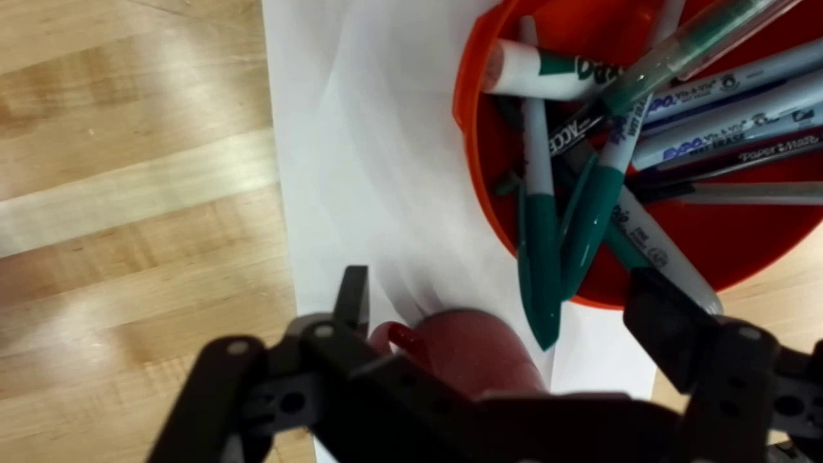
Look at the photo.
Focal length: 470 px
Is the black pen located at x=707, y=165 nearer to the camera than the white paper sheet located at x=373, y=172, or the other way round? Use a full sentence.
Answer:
Of the white paper sheet located at x=373, y=172 and the black pen located at x=707, y=165, the one in front from the camera's view is the black pen.
